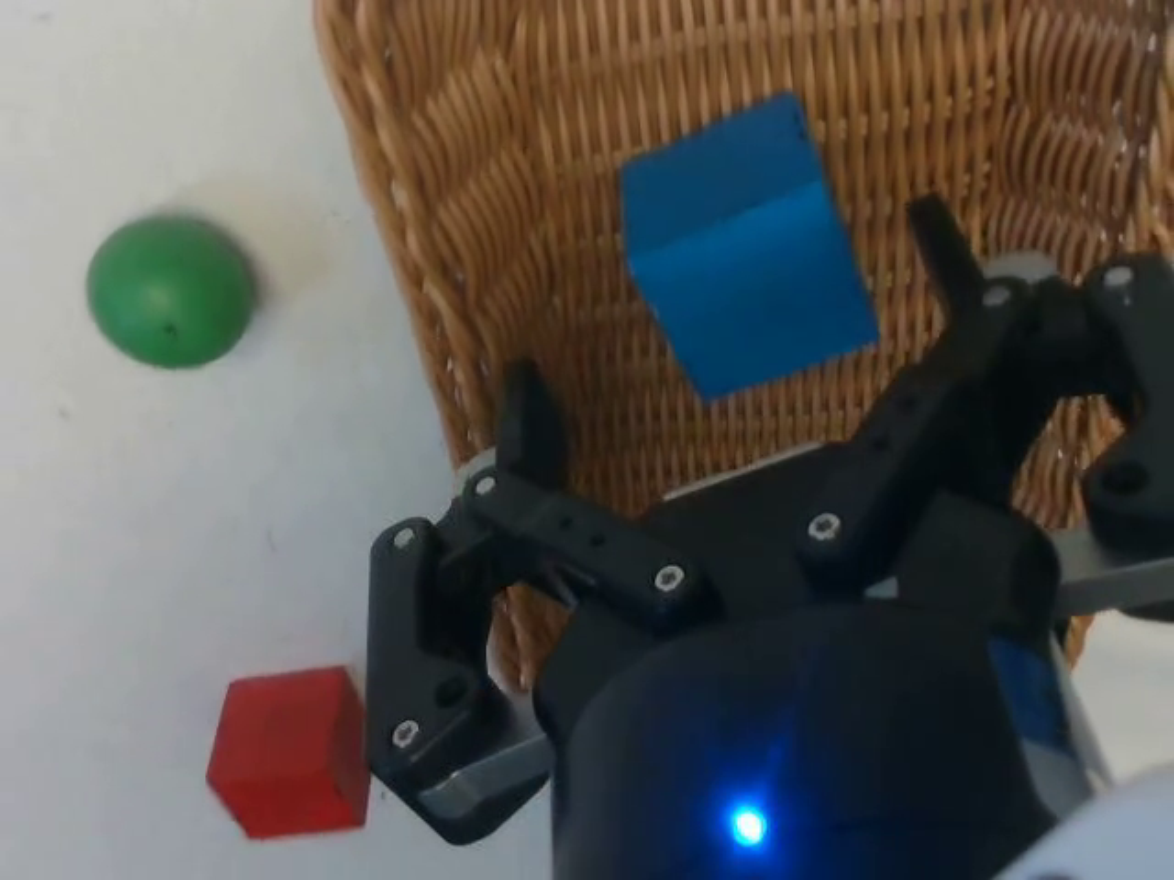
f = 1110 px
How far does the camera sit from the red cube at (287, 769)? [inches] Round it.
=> 17 in
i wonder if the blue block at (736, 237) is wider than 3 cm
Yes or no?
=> Yes
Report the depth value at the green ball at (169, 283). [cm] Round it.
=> 30 cm
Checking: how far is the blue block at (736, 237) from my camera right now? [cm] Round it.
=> 26 cm
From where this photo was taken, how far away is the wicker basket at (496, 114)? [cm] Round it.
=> 29 cm
